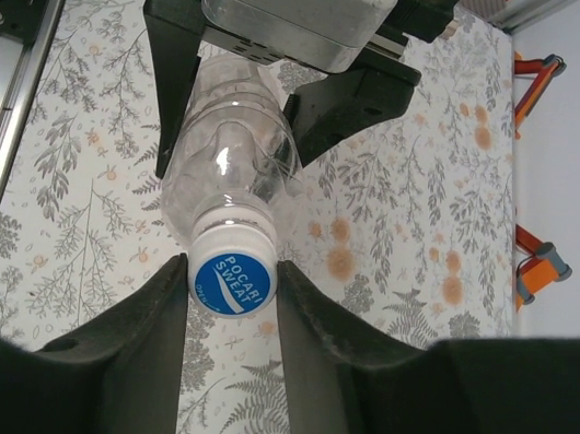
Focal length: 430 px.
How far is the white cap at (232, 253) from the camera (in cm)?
14.5
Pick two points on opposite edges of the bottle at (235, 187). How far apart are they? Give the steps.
Actual size ≈ 6.1 cm
Opposite edges: (168, 168), (299, 206)
Size in pixels = √((299 − 168)² + (206 − 168)²) = 136 px
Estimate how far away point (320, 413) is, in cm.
7.3
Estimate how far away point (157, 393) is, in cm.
9.1
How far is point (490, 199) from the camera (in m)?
0.673
